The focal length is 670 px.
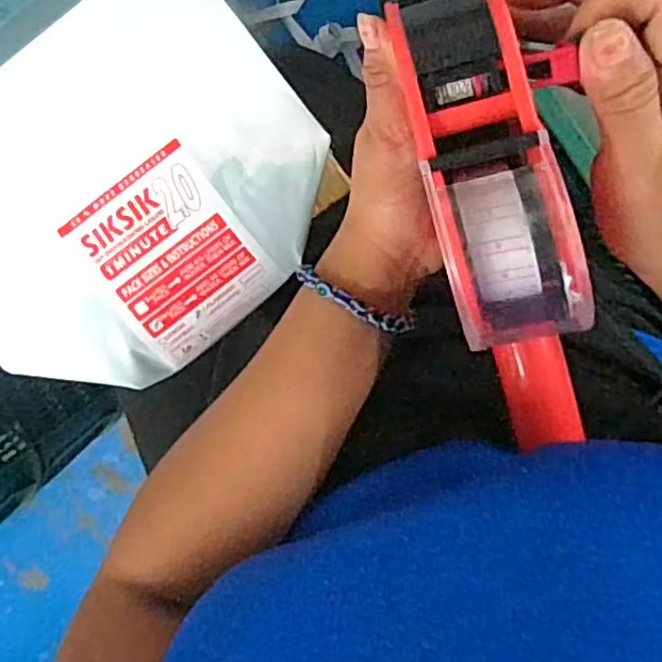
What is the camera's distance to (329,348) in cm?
33.4

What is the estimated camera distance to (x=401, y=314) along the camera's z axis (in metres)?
0.343

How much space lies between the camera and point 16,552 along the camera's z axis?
1.241 m

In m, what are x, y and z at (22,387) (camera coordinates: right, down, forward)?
(-0.405, 0.064, 0.861)

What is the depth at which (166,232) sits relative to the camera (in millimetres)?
399

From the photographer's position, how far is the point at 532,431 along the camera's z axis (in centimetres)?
31.7

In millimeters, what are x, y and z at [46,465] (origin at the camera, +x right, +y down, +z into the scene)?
(-377, 162, 890)

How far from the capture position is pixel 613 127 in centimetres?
23.9

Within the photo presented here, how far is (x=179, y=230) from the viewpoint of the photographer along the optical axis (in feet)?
1.305

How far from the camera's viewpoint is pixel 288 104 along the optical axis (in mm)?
381

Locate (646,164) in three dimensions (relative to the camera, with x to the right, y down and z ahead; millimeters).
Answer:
(108, -62, 240)

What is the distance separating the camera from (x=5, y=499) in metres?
0.792
